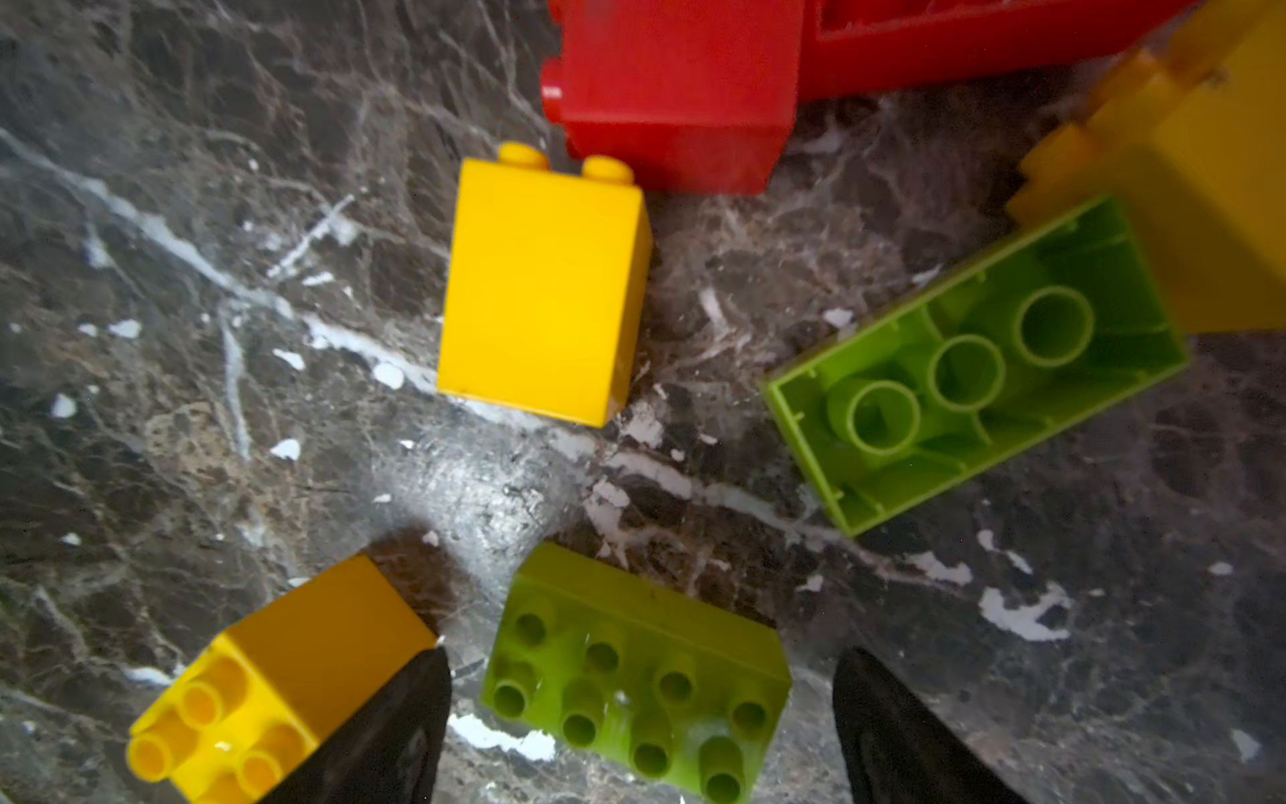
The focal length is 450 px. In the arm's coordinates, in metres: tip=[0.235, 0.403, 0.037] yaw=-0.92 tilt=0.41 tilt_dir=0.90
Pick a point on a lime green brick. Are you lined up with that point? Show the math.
Lime green brick: pixel (635, 682)
Where the gripper would land: (640, 667)
Error right in the picture ≈ -0.001 m
Error up in the picture ≈ -0.003 m
Picture right, in the arm's axes = (cos(yaw), sin(yaw)) = (cos(-0.92), sin(-0.92)) = (0.606, -0.796)
Picture up, in the arm's axes = (-sin(yaw), cos(yaw)) = (0.796, 0.606)
Move = error right × picture right + error up × picture up = -0.001 × (0.606, -0.796) + (-0.003) × (0.796, 0.606) = (-0.003, -0.001) m
New position = tip + move = (0.235, 0.403) + (-0.003, -0.001) = (0.232, 0.402) m
Distance to move = √((-0.003)² + (-0.001)²) = 0.003 m
Lined up (within 0.02 m)? 0.003 < 0.02, so yes
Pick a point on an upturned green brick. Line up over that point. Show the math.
Upturned green brick: pixel (973, 362)
Where the gripper would land: (640, 667)
Error right in the picture ≈ 0.063 m
Error up in the picture ≈ 0.060 m
Picture right, in the arm's axes = (cos(yaw), sin(yaw)) = (cos(-0.92), sin(-0.92)) = (0.606, -0.796)
Picture up, in the arm's axes = (-sin(yaw), cos(yaw)) = (0.796, 0.606)
Move = error right × picture right + error up × picture up = 0.063 × (0.606, -0.796) + 0.060 × (0.796, 0.606) = (0.086, -0.014) m
New position = tip + move = (0.235, 0.403) + (0.086, -0.014) = (0.321, 0.389) m
Distance to move = √(0.086² + (-0.014)²) = 0.087 m
Lined up to begin with (within 0.02 m)? 0.087 ≥ 0.02, so no
